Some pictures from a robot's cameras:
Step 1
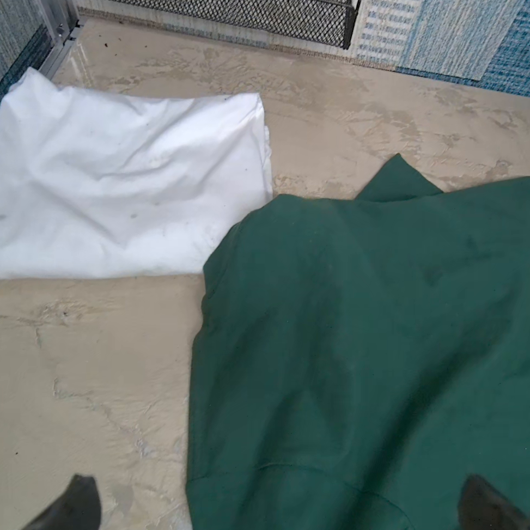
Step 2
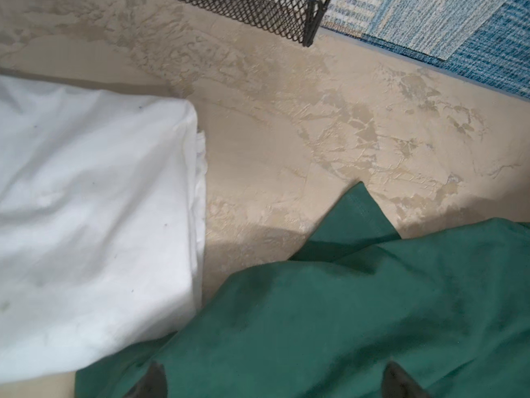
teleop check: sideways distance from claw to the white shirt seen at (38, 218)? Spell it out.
One hundred eighty-three millimetres to the left
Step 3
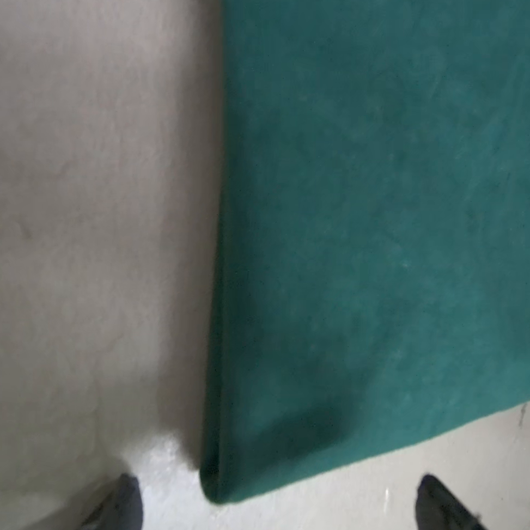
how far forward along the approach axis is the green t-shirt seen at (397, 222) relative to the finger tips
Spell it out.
Forty-three millimetres
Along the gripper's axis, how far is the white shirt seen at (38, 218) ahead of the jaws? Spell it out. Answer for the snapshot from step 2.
One hundred thirty-three millimetres
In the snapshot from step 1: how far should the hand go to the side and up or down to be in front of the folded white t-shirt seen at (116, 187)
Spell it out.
One hundred sixty-one millimetres to the left, then two millimetres up
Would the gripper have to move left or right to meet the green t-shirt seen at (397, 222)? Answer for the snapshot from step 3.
Right
